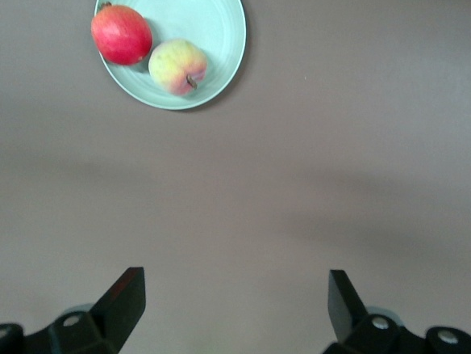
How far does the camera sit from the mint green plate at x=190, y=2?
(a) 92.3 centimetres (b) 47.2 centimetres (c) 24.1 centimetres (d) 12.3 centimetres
(b)

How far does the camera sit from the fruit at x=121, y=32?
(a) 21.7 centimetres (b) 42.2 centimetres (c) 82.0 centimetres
(b)

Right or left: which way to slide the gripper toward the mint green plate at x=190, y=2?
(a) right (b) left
(b)

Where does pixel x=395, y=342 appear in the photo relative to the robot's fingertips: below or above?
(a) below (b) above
(a)

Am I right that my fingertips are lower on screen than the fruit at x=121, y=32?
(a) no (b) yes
(b)

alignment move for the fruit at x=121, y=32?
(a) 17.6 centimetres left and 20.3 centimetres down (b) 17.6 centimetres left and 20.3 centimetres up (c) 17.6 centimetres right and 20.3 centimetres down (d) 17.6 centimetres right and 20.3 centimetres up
(b)

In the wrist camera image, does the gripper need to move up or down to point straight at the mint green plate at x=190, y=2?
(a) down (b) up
(b)

